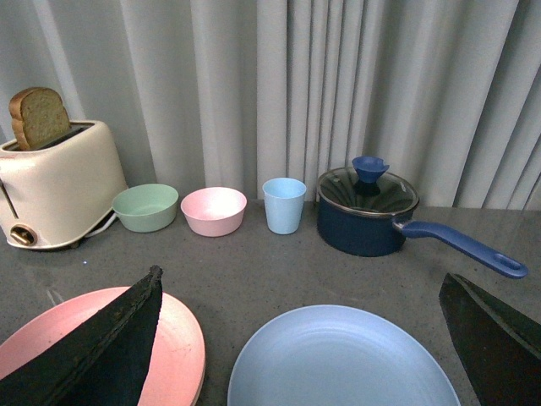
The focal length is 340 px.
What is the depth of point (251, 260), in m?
0.533
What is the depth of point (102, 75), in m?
0.622
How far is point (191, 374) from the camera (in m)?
0.346
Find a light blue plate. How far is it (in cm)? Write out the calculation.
Location: (338, 359)
Edge pixels: (238, 355), (431, 355)
Apparent size = 431 - 238 = 193 px
True size ≈ 20.8 cm
Depth = focal length * true size / apparent size = 340 * 20.8 / 193 = 36.6 cm
